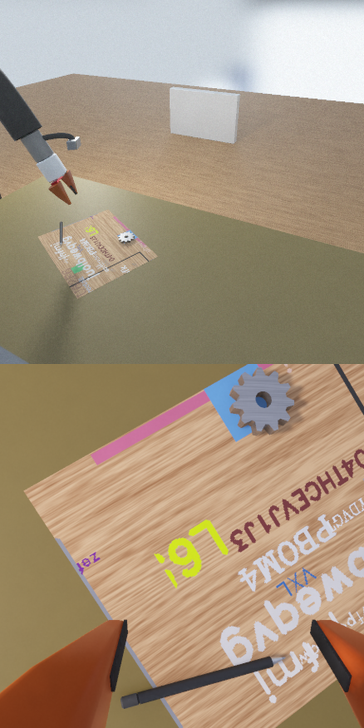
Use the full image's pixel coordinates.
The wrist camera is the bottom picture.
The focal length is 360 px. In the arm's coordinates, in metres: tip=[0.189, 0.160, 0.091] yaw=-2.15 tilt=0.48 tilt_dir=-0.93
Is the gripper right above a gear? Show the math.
Gear: at (271, 397)
Going straight down, the gripper lands at: (174, 605)
Gap right in the picture ~ 0.064 m
Gap up in the picture ~ 0.135 m
Picture right, in the arm's axes = (cos(yaw), sin(yaw)) = (cos(-2.15), sin(-2.15)) = (-0.547, -0.837)
Picture up, in the arm's axes = (-sin(yaw), cos(yaw)) = (0.837, -0.547)
Move = gap right * picture right + gap up * picture up = 0.064 * (-0.547, -0.837) + 0.135 * (0.837, -0.547) = (0.078, -0.127) m
New position = tip + move = (0.189, 0.160) + (0.078, -0.127) = (0.267, 0.033) m
Distance to move = sqrt(0.078**2 + (-0.127)**2) = 0.149 m
Lined up (within 0.02 m)? 0.149 >= 0.02, so no
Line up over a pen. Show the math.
Pen: at (199, 682)
Going straight down, the gripper lands at: (174, 605)
Gap right in the picture ~ 0.014 m
Gap up in the picture ~ -0.046 m
Picture right, in the arm's axes = (cos(yaw), sin(yaw)) = (cos(-2.15), sin(-2.15)) = (-0.547, -0.837)
Picture up, in the arm's axes = (-sin(yaw), cos(yaw)) = (0.837, -0.547)
Move = gap right * picture right + gap up * picture up = 0.014 * (-0.547, -0.837) + (-0.046) * (0.837, -0.547) = (-0.046, 0.013) m
New position = tip + move = (0.189, 0.160) + (-0.046, 0.013) = (0.143, 0.173) m
Distance to move = sqrt((-0.046)**2 + 0.013**2) = 0.048 m
Lined up before moving (within 0.02 m)? 0.048 >= 0.02, so no
